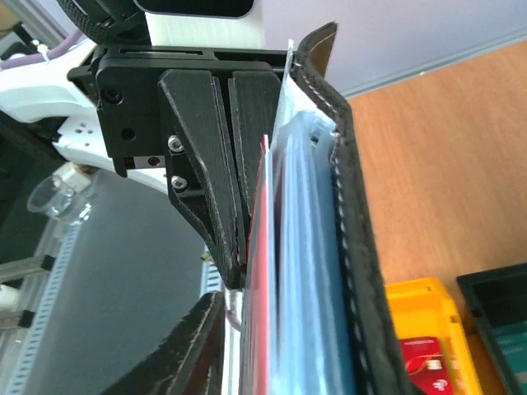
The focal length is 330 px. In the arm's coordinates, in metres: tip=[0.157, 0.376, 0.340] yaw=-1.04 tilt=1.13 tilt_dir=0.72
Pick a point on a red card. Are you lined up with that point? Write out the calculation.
Red card: pixel (423, 357)
Going straight down, the gripper lands: below the image
Error right in the image ≈ 0.055 m
Error up in the image ≈ 0.035 m
Image right, in the arm's axes = (cos(yaw), sin(yaw)) = (cos(-1.04), sin(-1.04)) = (0.506, -0.862)
Image up, in the arm's axes = (-sin(yaw), cos(yaw)) = (0.862, 0.506)
Move = error right × image right + error up × image up = 0.055 × (0.506, -0.862) + 0.035 × (0.862, 0.506) = (0.058, -0.030) m
Goal = tip + move = (0.157, 0.376) + (0.058, -0.030) = (0.215, 0.346) m
Length of the move = √(0.058² + (-0.030)²) = 0.065 m
Lined up (within 0.02 m)? 0.065 ≥ 0.02, so no
